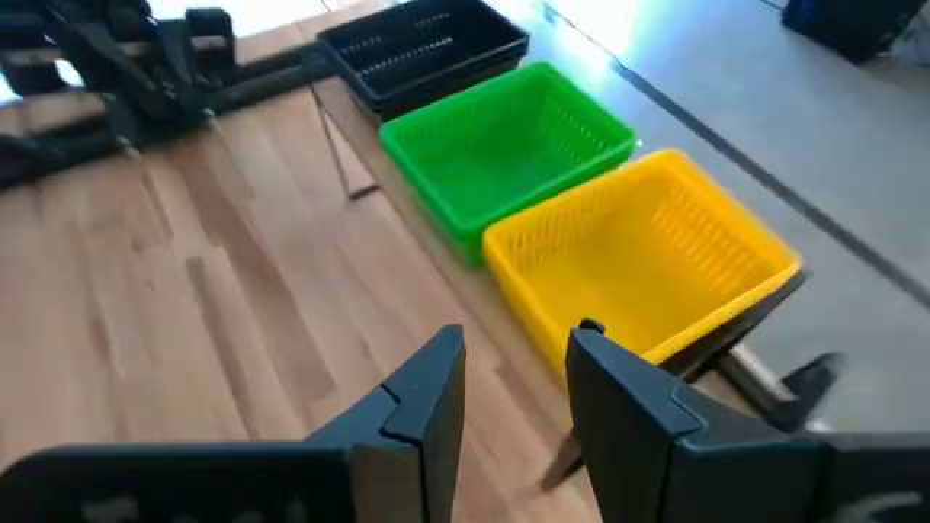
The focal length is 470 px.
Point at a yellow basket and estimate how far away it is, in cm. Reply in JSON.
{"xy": [641, 253], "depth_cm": 35.5}
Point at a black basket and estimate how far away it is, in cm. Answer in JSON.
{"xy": [430, 45], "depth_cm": 49.5}
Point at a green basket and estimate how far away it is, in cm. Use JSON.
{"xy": [509, 143], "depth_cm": 41.2}
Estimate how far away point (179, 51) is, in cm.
43.7
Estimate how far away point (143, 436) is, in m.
0.422
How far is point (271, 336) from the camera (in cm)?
48.0
